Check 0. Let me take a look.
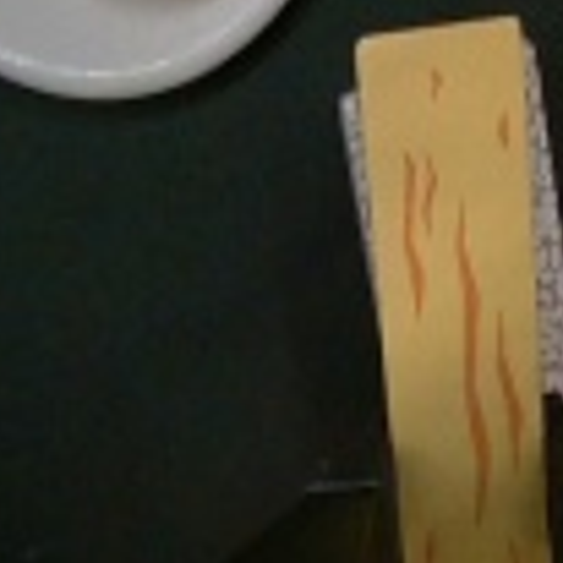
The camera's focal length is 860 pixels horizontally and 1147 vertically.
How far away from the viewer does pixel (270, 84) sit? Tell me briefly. Maybe 0.190 meters.
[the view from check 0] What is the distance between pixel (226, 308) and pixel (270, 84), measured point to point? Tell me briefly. About 0.038 meters.
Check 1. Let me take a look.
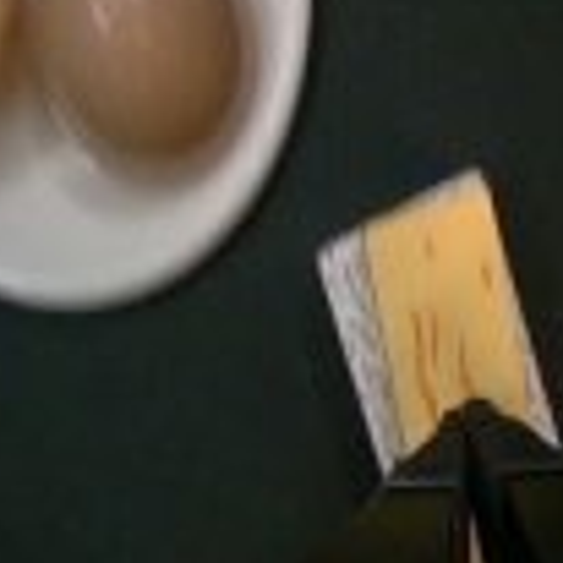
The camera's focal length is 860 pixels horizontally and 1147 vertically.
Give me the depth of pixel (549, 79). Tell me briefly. Maybe 0.201 meters.
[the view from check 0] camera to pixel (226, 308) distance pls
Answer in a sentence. It's 0.196 meters away.
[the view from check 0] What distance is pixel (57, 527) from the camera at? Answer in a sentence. That's 0.205 meters.
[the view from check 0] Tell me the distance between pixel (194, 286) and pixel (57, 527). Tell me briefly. roughly 0.052 meters
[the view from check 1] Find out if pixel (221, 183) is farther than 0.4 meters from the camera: no
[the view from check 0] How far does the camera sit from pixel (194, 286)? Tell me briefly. About 0.196 meters from the camera.
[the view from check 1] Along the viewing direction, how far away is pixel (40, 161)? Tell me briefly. Depth: 0.204 meters.
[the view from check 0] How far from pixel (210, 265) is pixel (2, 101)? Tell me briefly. approx 0.050 meters
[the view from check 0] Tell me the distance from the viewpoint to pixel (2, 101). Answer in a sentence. I'd estimate 0.196 meters.
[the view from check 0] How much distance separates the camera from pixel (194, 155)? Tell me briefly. 0.193 meters, roughly.
